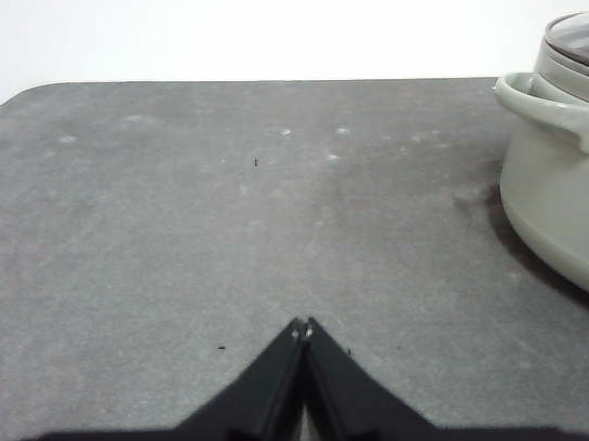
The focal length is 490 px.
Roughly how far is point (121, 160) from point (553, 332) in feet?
1.319

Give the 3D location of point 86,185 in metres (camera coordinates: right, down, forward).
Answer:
(-0.186, -0.031, 0.446)

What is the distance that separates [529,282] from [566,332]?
0.046 m

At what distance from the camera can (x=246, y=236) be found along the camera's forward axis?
0.372 meters

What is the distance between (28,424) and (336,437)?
0.216 metres

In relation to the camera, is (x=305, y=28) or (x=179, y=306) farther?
(x=305, y=28)

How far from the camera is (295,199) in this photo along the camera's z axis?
0.419 m

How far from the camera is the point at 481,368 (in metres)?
0.260

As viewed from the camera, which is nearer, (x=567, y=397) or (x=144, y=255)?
(x=567, y=397)

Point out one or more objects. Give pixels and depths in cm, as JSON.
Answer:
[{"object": "pot", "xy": [576, 213], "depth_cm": 27.8}]

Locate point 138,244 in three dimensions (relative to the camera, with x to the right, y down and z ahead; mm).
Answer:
(-115, 18, 364)

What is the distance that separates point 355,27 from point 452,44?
0.140 m

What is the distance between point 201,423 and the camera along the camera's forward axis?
0.079 meters

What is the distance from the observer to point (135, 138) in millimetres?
537

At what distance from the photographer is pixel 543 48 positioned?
30.8 centimetres

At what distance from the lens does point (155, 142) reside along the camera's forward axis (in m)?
0.527

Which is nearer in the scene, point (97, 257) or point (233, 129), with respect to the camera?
point (97, 257)

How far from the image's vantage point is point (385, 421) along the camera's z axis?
0.079 meters
